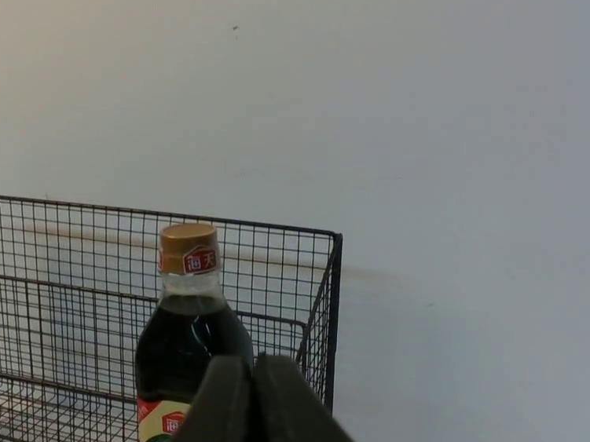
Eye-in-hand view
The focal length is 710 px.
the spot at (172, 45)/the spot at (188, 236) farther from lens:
the spot at (172, 45)
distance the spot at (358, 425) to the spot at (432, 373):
9.3 centimeters
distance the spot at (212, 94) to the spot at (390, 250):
20.7 centimeters
